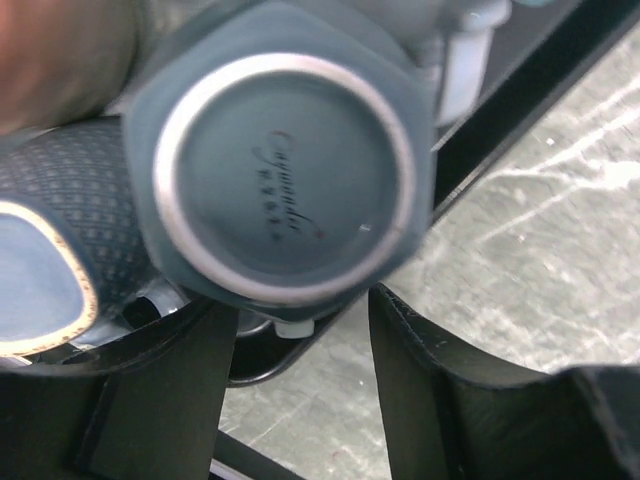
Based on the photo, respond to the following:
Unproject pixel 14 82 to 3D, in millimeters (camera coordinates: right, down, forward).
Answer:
(-77, -40, 98)

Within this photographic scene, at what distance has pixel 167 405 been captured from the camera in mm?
81

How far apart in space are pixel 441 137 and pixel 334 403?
0.164m

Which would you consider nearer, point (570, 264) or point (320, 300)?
point (320, 300)

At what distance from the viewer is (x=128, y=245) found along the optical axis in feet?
0.375

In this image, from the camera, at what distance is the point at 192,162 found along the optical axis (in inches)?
2.77

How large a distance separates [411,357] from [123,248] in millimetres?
84

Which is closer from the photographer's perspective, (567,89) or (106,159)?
(106,159)

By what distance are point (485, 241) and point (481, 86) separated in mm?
78

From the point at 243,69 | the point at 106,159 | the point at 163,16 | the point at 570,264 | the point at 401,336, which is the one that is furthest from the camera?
the point at 570,264

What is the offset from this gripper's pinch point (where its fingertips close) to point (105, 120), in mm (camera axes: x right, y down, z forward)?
(-80, -67, 6)

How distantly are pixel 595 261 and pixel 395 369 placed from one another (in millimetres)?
183

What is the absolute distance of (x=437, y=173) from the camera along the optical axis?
0.587 ft

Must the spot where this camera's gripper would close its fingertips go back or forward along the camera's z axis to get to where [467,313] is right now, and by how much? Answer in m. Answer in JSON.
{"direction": "forward", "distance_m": 0.073}

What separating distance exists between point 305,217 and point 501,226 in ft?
0.531

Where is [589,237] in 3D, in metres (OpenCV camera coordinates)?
(0.148, -0.003, 0.211)

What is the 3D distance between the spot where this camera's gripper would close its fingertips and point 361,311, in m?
0.075

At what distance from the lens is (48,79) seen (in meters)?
0.110

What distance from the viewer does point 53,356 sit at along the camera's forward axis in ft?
0.697

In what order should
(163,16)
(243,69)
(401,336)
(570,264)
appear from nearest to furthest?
(243,69) → (401,336) → (163,16) → (570,264)

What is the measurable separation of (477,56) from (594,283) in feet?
0.564

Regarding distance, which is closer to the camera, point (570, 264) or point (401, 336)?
point (401, 336)

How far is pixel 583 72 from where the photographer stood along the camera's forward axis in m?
0.155

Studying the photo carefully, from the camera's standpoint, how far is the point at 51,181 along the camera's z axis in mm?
101

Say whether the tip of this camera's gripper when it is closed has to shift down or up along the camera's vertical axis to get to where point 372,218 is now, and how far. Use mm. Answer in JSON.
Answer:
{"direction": "up", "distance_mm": 22}

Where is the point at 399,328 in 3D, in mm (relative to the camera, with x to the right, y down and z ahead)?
(20, 21, 97)

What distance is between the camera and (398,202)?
0.073 m
